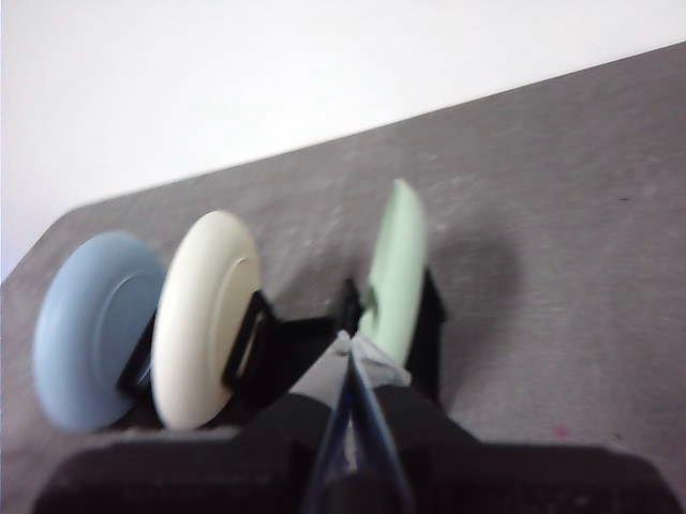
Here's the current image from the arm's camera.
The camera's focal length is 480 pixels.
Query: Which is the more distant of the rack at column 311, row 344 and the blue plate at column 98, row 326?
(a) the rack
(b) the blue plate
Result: (a)
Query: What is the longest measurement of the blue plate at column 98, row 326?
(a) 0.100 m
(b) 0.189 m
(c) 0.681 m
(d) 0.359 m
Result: (b)
